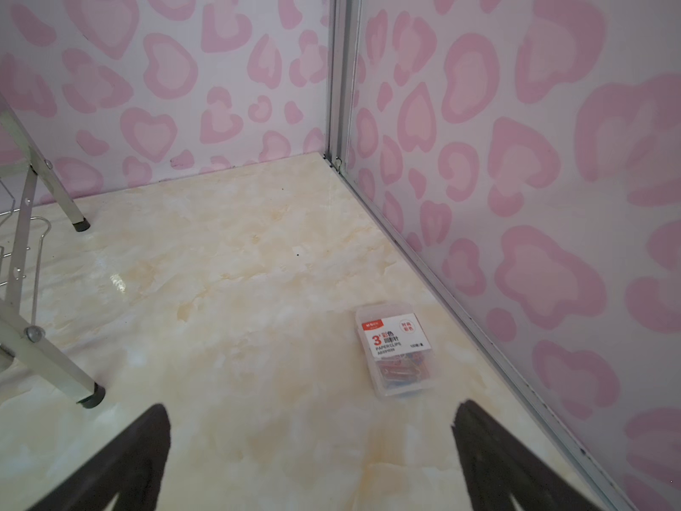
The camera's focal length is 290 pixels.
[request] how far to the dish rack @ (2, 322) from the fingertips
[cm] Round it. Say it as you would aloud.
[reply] eighteen centimetres
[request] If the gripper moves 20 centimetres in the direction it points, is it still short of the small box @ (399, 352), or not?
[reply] no
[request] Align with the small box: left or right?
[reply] right
